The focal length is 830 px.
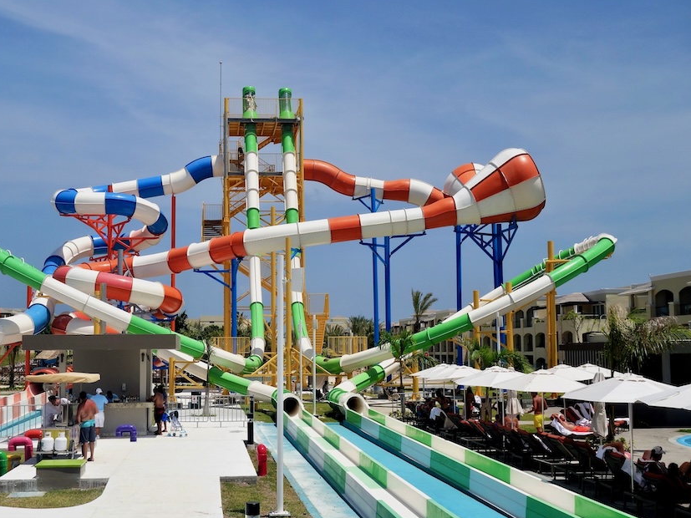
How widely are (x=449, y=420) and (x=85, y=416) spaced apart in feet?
35.4

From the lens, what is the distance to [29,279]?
107 ft

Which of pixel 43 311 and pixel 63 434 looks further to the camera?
pixel 43 311

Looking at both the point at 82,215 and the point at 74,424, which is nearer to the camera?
the point at 74,424

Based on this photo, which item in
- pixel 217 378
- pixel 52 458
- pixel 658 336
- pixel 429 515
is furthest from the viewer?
pixel 217 378

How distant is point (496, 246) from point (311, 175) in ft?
33.8

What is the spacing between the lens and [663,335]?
26.1m

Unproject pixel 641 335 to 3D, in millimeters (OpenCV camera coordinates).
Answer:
(9177, 2372, 25882)

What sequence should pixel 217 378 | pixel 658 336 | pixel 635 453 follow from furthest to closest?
1. pixel 217 378
2. pixel 658 336
3. pixel 635 453

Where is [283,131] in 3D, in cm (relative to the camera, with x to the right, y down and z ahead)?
(-290, -598, 3893)

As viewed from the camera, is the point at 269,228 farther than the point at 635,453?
Yes

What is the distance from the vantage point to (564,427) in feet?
74.0

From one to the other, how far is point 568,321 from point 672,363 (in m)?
26.6

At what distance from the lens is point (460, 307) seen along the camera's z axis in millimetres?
39218

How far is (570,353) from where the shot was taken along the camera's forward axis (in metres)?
41.0

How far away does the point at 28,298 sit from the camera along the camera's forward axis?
4009cm

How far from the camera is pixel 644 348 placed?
26.1 metres

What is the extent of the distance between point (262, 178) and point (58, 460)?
82.1 feet

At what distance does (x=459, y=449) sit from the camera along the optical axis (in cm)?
1892

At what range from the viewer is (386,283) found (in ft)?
125

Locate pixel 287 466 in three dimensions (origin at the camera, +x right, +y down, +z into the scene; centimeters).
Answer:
(-138, 497, 1990)

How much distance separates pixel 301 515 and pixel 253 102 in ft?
93.8

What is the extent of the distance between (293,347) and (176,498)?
2099 centimetres
